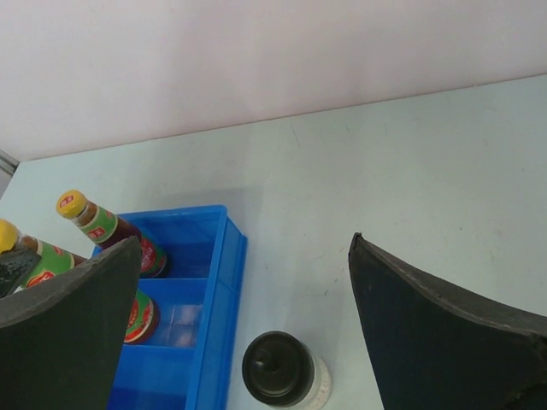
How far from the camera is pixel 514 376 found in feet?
0.204

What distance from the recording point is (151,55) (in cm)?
55.8

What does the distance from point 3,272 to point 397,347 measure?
0.249 meters

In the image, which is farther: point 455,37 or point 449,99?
point 449,99

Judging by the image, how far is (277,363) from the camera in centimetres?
32.1

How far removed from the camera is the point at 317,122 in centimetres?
60.4

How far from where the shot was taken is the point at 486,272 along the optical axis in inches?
16.40

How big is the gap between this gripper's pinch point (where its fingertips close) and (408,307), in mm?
70

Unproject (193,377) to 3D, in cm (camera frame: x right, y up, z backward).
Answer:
(-8.1, -17.3, -36.4)

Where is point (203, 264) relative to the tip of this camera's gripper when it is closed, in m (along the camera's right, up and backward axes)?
(-0.089, -0.069, -0.377)

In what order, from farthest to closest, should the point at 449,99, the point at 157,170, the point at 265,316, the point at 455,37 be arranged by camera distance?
the point at 157,170 > the point at 449,99 > the point at 455,37 > the point at 265,316

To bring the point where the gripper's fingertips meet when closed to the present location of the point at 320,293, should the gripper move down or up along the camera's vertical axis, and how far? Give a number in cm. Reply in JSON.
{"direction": "down", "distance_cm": 9.2}

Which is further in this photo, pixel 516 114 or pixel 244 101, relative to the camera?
pixel 244 101

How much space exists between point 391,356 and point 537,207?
1.384 ft

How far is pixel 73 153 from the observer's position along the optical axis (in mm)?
783

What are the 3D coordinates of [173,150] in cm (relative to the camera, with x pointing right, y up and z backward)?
(-18.9, 10.2, -68.1)

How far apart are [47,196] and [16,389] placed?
2.591 ft

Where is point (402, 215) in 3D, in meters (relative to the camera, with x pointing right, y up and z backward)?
(0.162, -0.014, -0.479)

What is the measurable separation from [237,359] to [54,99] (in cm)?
57.1

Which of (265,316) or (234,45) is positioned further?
(234,45)

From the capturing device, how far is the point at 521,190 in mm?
451

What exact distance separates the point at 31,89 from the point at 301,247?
56.8cm

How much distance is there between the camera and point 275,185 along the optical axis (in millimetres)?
565

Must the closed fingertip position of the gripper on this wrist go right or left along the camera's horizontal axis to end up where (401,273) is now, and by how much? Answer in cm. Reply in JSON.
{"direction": "right", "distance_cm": 4.8}

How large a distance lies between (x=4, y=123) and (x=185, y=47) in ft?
1.560

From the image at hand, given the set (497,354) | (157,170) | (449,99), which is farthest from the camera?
(157,170)

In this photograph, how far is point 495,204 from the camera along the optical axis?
1.485ft
